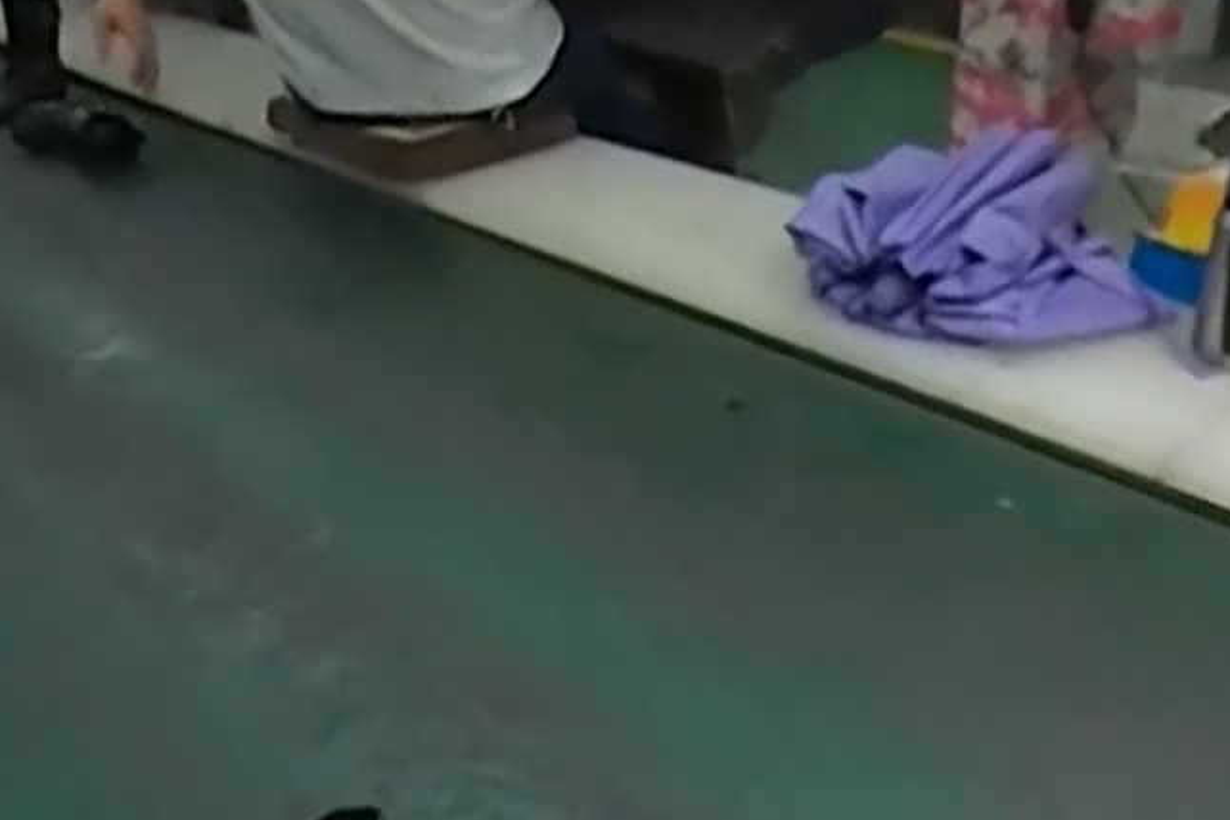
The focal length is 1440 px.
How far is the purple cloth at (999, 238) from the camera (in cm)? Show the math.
Endpoints: (786, 231), (1097, 179)
Physical size ≈ 28.2 cm
Apparent size = √((1097 − 786)² + (231 − 179)²) = 315 px
Depth = focal length × physical size ÷ apparent size = 1440 × 28.2 ÷ 315 = 128.9 cm
